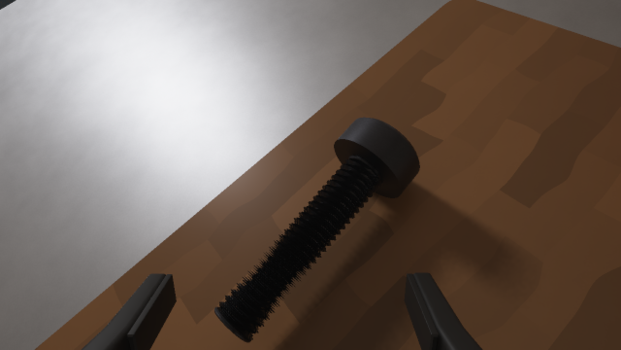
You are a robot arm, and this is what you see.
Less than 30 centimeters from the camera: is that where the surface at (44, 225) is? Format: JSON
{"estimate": true}

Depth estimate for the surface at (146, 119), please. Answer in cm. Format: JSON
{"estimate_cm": 25.5}

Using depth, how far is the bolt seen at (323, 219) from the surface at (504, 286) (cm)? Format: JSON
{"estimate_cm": 7.6}

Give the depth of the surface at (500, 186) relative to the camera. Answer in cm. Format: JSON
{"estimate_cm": 16.6}

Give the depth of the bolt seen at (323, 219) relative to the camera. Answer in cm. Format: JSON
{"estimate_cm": 15.1}

